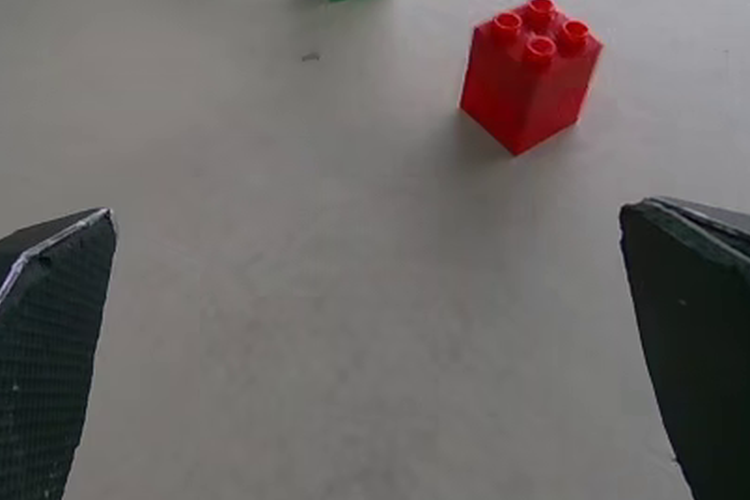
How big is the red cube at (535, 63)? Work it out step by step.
Actual size ≈ 4.8 cm
Edge pixels: (479, 126), (575, 19)
Apparent size = sqrt((575 - 479)^2 + (126 - 19)^2) = 144 px
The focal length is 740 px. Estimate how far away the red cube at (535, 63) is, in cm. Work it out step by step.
Depth = focal length * actual size / apparent size = 740 * 4.8 / 144 = 24.7 cm
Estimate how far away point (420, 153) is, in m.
0.26
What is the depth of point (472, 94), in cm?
26.0
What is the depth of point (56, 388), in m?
0.08
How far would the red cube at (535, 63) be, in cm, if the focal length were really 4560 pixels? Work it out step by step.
Depth = focal length * actual size / apparent size = 4560 * 4.8 / 144 = 152.0 cm
